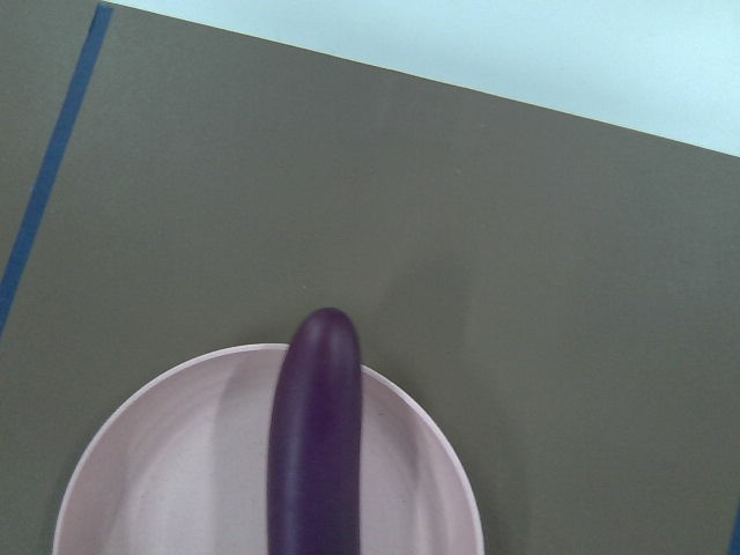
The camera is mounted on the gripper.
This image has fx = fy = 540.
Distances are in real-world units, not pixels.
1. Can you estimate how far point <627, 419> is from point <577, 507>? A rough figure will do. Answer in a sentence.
It's about 5 cm.
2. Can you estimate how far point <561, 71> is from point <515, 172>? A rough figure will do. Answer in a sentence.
It's about 7 cm.
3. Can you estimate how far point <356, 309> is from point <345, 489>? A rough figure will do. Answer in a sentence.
It's about 9 cm.
